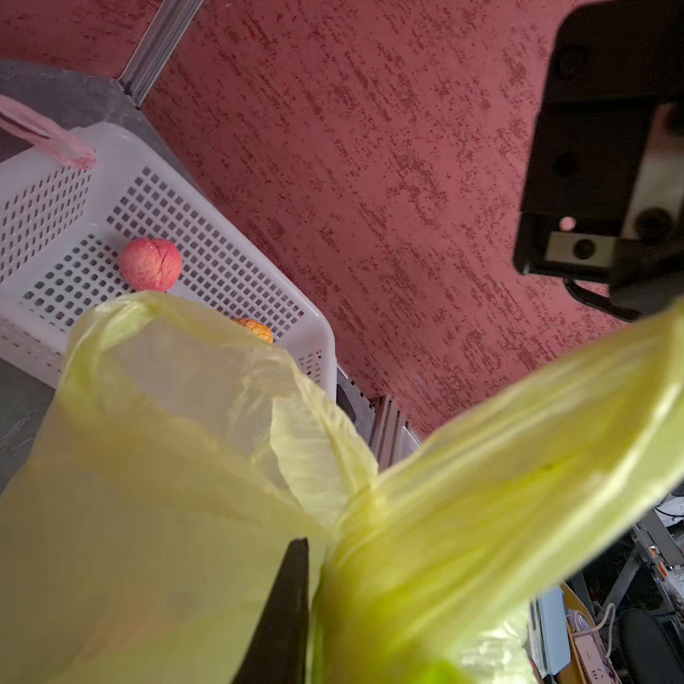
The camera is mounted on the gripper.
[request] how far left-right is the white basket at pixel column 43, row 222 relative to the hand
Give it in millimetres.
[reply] Left by 254mm
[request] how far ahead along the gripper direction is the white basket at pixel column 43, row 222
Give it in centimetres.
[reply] 29cm
